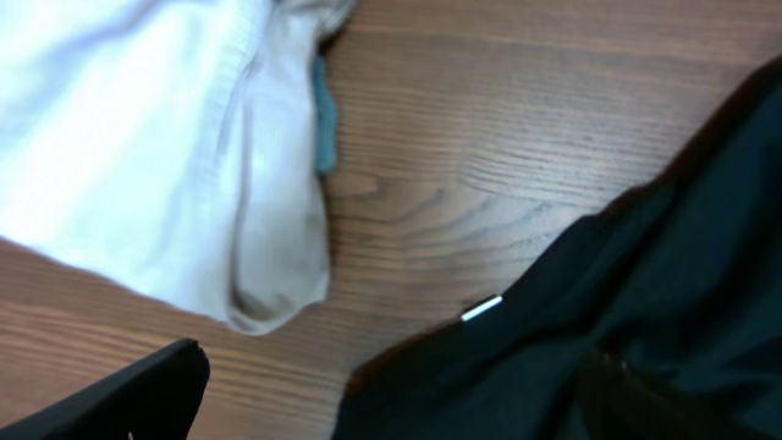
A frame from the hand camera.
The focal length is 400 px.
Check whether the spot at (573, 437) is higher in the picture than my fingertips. No.
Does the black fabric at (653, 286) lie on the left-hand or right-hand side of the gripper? Right.
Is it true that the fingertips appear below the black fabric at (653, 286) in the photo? Yes.
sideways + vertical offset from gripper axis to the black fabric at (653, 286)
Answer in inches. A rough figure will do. 5 in to the right, then 2 in down.
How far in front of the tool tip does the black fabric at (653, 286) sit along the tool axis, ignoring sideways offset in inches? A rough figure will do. 4 in.
